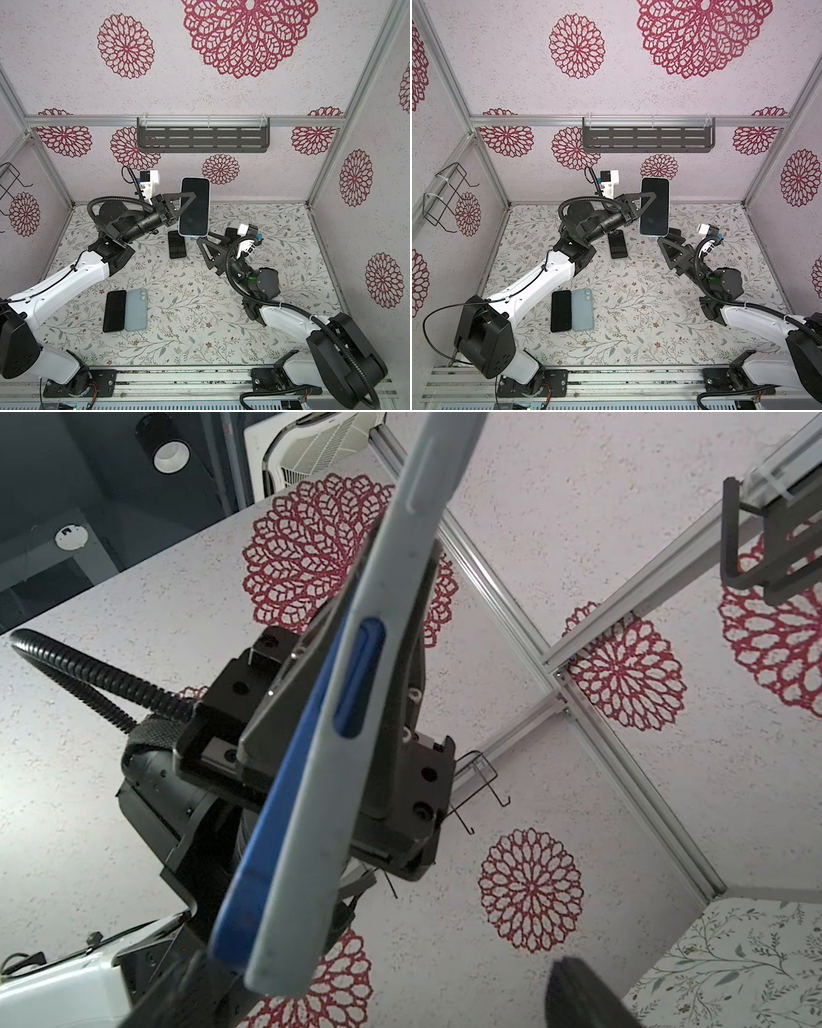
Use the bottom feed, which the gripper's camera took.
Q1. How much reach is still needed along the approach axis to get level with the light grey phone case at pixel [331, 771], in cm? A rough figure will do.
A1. About 1 cm

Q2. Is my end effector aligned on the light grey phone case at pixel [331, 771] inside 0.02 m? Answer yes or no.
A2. No

